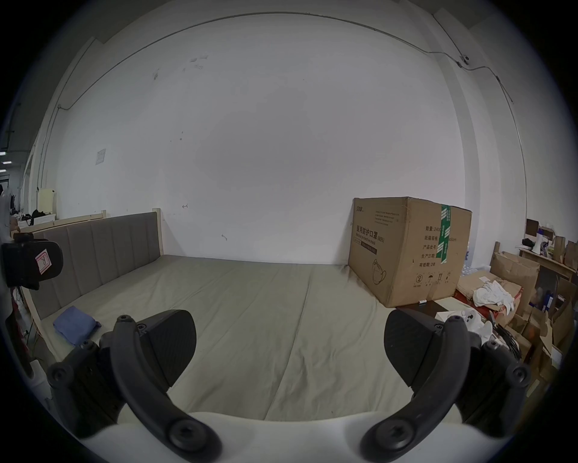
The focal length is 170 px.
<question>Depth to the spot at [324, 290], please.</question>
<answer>824 millimeters or so.</answer>
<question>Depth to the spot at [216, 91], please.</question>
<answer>993 millimeters or so.</answer>
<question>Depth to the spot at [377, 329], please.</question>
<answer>509 millimeters or so.</answer>
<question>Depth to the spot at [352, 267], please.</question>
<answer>1133 millimeters or so.</answer>
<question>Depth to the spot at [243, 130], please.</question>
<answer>1065 millimeters or so.</answer>
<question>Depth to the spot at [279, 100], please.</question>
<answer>1026 millimeters or so.</answer>
